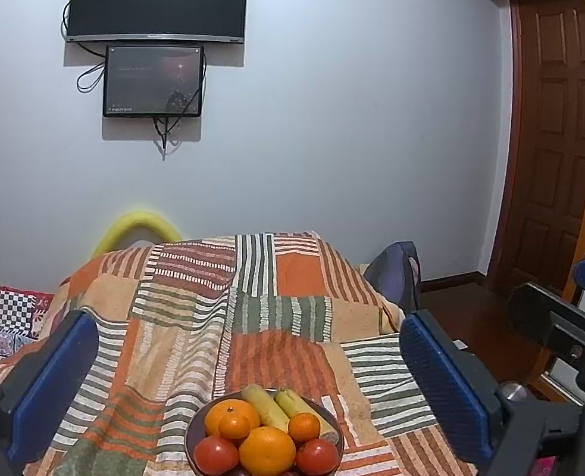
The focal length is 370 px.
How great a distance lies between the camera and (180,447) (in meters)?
0.378

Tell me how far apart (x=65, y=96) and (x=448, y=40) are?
1975 mm

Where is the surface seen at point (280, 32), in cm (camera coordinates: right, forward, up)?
(-3.6, 141.6, 89.1)

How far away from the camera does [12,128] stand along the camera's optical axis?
1141 mm

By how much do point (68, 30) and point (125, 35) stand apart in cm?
24.2

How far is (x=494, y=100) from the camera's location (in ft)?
6.450

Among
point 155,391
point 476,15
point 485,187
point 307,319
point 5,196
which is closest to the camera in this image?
point 155,391

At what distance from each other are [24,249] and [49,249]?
0.129 metres

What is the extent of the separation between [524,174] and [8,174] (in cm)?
275.7

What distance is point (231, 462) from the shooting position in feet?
1.120

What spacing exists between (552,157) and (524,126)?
0.285m

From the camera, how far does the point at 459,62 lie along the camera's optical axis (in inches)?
70.36

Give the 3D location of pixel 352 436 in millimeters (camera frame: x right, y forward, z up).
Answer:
(85, 432, -263)

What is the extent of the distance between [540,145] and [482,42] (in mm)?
711

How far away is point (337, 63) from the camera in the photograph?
1549 mm

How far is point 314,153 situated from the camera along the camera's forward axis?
65.00 inches

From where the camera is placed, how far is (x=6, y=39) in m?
1.002

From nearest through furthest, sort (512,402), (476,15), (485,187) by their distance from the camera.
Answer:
1. (512,402)
2. (476,15)
3. (485,187)

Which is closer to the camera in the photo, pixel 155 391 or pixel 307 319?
pixel 155 391

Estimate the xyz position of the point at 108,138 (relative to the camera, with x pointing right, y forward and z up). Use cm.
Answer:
(-74.7, 131.7, 40.1)

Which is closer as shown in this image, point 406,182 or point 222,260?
point 222,260

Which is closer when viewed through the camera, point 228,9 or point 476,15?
point 228,9

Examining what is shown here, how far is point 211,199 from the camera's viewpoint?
155.4 centimetres
